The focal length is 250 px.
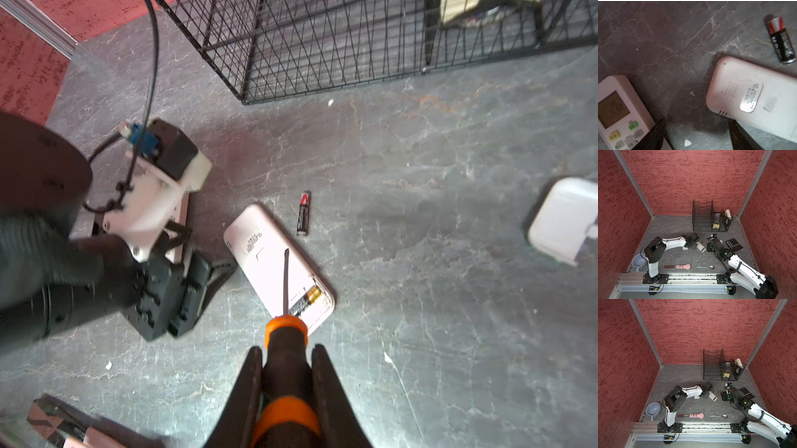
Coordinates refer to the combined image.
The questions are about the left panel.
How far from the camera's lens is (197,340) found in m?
0.27

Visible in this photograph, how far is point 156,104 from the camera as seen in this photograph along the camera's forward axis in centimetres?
40.4

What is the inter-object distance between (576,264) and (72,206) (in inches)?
11.78

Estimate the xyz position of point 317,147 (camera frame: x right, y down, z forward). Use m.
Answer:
(0.021, -0.080, 0.280)

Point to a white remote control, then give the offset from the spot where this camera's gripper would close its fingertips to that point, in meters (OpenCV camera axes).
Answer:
(269, 252), offset (-0.022, -0.022, 0.155)

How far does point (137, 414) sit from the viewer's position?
271 mm

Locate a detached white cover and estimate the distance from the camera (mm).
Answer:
(569, 219), 191 mm

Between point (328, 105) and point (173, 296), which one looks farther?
point (328, 105)

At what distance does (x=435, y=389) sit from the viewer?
196mm

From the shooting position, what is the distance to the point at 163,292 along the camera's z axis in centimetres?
18.0

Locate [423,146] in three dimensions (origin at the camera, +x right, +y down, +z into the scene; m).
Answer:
(0.115, -0.069, 0.243)

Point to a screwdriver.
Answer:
(285,271)

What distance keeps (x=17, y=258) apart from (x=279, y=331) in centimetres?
10.3

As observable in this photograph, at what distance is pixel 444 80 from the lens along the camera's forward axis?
0.25m

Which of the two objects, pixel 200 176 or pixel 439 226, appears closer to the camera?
pixel 200 176

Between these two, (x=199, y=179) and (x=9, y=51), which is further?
(x=9, y=51)

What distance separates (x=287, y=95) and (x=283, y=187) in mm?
114

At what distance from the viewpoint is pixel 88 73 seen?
516 mm

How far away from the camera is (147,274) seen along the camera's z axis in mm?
186

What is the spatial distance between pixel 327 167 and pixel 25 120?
0.23m
